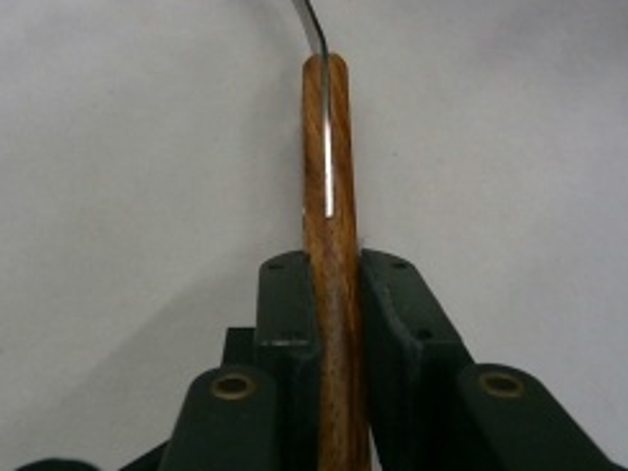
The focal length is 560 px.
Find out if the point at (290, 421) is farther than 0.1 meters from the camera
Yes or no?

No

